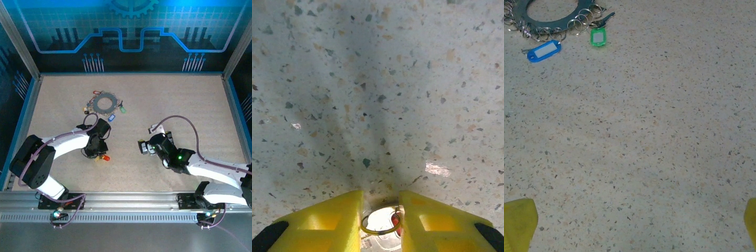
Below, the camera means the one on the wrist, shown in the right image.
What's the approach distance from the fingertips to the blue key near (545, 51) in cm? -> 24.4 cm
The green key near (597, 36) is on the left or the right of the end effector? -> left
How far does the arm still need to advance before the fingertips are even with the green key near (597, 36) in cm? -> 27.0 cm
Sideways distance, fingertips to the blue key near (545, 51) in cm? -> 13.1 cm to the left
